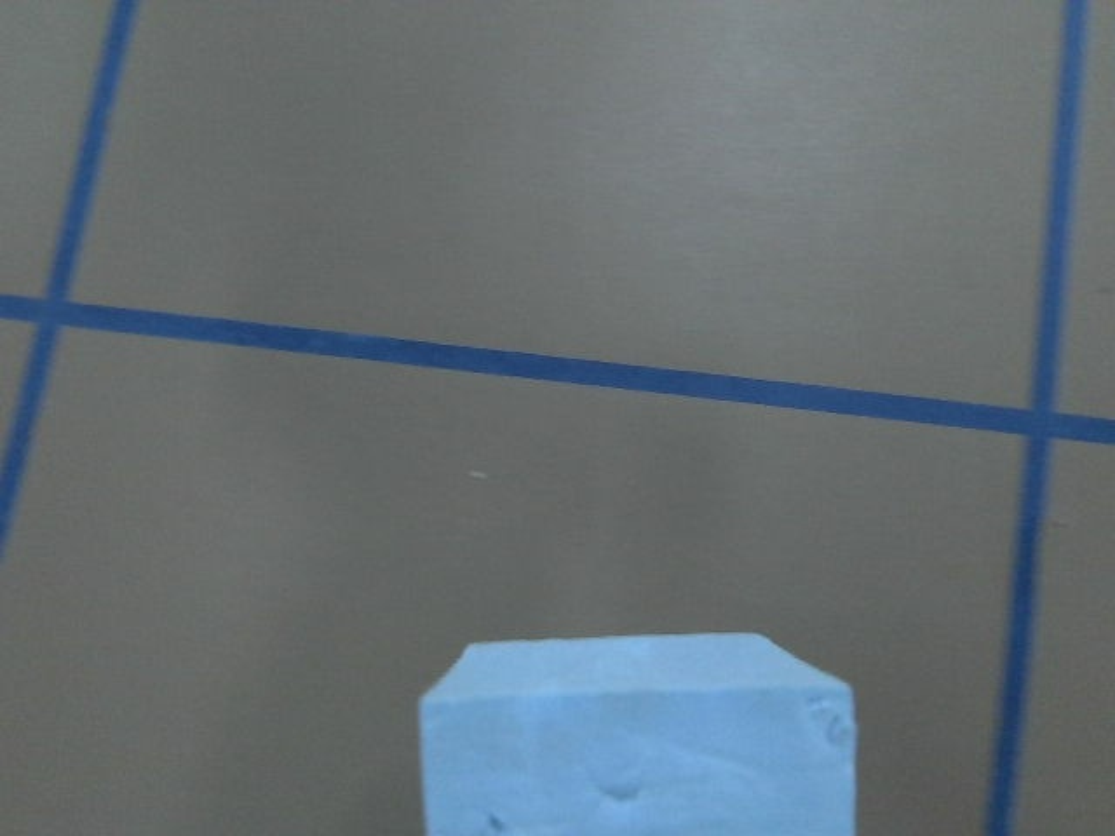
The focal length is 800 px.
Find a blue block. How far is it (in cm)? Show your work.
Location: (633, 735)
Edge pixels: (422, 734), (854, 734)
Size in pixels = 854 - 422 = 432 px
Physical size ≈ 6.5 cm
Distance = focal length · physical size / size in pixels = 800 · 6.5 / 432 = 12.0 cm
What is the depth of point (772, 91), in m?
0.334
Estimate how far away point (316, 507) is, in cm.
31.2
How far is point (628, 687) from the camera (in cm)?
12.4
